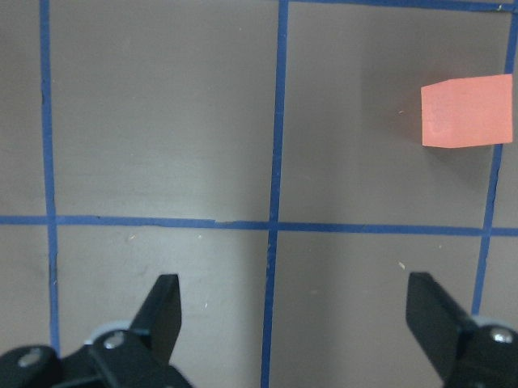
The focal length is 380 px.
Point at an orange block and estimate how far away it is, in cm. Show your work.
Pixel: (466, 111)
Endpoints: (466, 78), (468, 146)
Apparent size = sqrt((468 - 466)^2 + (146 - 78)^2) = 68 px
True size ≈ 6.1 cm
Depth = focal length * true size / apparent size = 380 * 6.1 / 68 = 34.1 cm
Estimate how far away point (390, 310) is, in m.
0.436
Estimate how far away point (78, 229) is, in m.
0.410
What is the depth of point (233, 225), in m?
0.415
